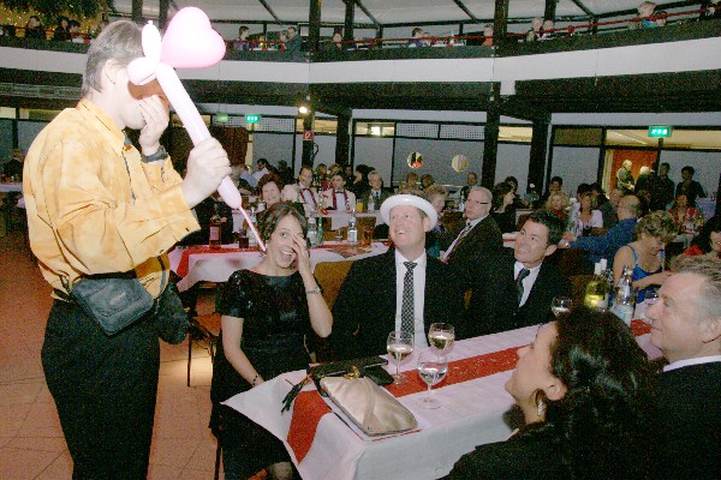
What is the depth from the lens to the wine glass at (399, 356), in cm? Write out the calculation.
Edge pixels: (393, 331), (403, 382)
Real size parallel to the image plane ≈ 17.0 cm
Size in pixels = sqrt((403 - 393)^2 + (382 - 331)^2) = 52 px
Focal length ≈ 480 px
Distance from the camera = focal length * real size / size in pixels = 480 * 17.0 / 52 = 156.9 cm
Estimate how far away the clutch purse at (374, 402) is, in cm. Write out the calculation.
Edge pixels: (319, 381), (417, 427)
Real size parallel to the image plane ≈ 29.6 cm
Size in pixels = sqrt((417 - 319)^2 + (427 - 381)^2) = 108 px
Distance from the camera = focal length * real size / size in pixels = 480 * 29.6 / 108 = 131.6 cm
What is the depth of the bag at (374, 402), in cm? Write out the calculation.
Edge pixels: (319, 380), (418, 426)
Real size parallel to the image plane ≈ 29.6 cm
Size in pixels = sqrt((418 - 319)^2 + (426 - 380)^2) = 109 px
Distance from the camera = focal length * real size / size in pixels = 480 * 29.6 / 109 = 130.3 cm
